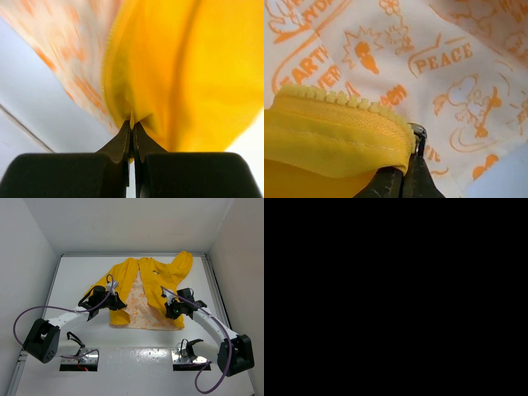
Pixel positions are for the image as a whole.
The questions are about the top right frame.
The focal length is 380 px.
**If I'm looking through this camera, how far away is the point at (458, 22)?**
Roughly 11.9 inches from the viewpoint.

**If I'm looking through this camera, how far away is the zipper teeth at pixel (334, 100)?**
Roughly 5.5 inches from the viewpoint.

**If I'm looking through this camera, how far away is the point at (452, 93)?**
Roughly 11.5 inches from the viewpoint.

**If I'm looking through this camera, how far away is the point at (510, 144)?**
Roughly 12.4 inches from the viewpoint.

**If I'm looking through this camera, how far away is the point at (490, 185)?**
Roughly 12.3 inches from the viewpoint.

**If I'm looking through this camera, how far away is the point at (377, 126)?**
Roughly 5.3 inches from the viewpoint.

